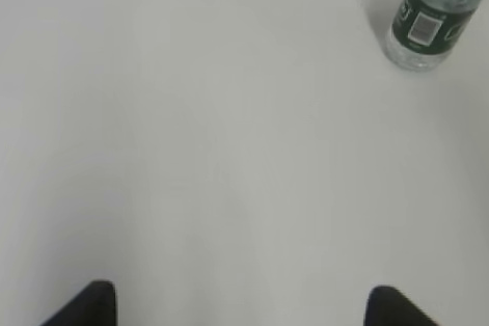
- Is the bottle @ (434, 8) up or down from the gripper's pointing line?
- up
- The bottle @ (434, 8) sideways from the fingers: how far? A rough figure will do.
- right by 16 cm
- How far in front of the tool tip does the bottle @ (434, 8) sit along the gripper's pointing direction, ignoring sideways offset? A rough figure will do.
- 34 cm
